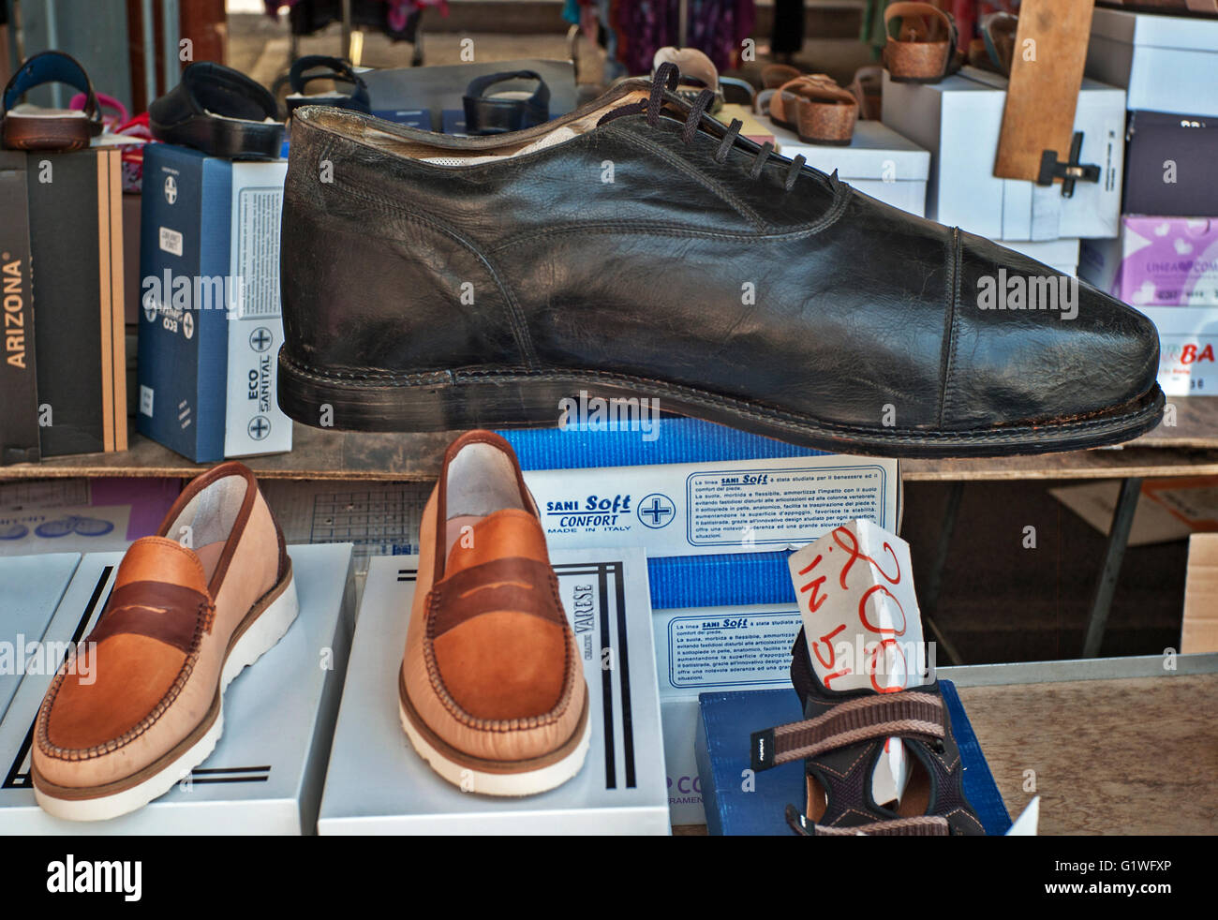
From the image, estimate how long the oversized black leather shoe really is. No need to be exact. -> Looks like 504 millimetres.
Could a parallel gripper set to 50 millimetres close around the dark sandal with velcro strap seen at (x=857, y=754)? -> no
The tan leather loafer seen at (x=491, y=636) width? No need to be exact. -> My estimate is 92 millimetres.
Tell me the distance from the viewpoint to the oversized black leather shoe. No need to be exact. -> The oversized black leather shoe sits about 1008 millimetres away.
The oversized black leather shoe width? No need to be exact. -> Roughly 180 millimetres.
